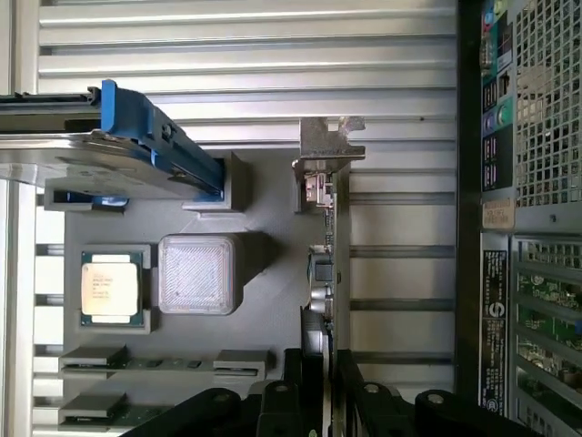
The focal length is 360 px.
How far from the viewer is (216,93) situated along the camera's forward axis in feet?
0.912

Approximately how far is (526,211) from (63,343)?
12.95 inches

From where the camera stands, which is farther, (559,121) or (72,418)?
(72,418)

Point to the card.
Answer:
[331, 264]

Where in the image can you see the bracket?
[326,150]

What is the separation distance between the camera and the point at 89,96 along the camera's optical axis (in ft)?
0.390

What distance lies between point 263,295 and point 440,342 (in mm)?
135

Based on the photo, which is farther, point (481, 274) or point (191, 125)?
point (191, 125)

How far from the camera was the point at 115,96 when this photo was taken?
0.349 ft

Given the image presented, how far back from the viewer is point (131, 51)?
0.283 meters

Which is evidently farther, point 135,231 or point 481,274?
point 135,231

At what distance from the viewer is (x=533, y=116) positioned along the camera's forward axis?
189 mm

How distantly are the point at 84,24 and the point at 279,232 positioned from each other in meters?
0.232

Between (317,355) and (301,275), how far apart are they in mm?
138

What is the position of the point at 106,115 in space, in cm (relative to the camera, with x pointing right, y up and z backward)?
(-5.5, 3.2, -10.7)

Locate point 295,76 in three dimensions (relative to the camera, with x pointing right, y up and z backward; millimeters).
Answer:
(4, 113, -274)

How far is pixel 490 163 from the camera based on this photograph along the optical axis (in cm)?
23.3

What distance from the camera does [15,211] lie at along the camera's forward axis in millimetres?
288

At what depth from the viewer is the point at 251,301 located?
0.264 m
